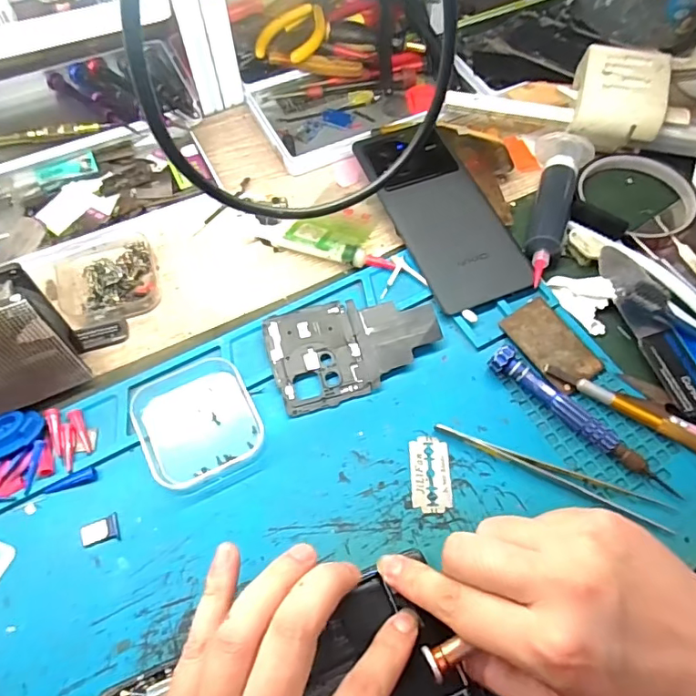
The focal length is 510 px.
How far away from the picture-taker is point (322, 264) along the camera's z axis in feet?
1.190

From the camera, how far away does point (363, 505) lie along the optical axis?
0.282 m

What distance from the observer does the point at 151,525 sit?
0.904ft

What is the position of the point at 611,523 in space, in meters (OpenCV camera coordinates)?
(0.114, 0.076, 0.221)

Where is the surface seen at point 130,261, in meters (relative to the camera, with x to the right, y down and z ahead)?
(-0.147, -0.059, 0.346)

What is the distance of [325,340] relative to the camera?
12.66 inches

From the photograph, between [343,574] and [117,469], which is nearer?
[343,574]

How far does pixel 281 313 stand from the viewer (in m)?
0.329

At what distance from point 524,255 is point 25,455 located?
0.331 m

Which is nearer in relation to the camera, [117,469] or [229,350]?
[117,469]

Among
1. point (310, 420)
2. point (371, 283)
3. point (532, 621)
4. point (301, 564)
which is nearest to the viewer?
point (532, 621)

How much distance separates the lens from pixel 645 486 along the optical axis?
0.286 meters

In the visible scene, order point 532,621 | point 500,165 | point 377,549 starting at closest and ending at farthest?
point 532,621, point 377,549, point 500,165

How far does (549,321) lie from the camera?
1.083 feet

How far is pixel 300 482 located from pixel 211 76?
32.2cm

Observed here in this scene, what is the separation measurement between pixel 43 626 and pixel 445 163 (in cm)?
38.0

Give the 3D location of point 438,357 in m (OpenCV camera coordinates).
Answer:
(0.057, 0.006, 0.323)

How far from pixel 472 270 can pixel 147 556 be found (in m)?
0.261

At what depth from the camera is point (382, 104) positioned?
1.451 feet

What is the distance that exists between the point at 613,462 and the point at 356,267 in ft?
0.650

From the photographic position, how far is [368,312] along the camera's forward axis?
328 millimetres

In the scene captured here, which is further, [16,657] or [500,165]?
[500,165]

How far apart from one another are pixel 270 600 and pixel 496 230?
27.8cm
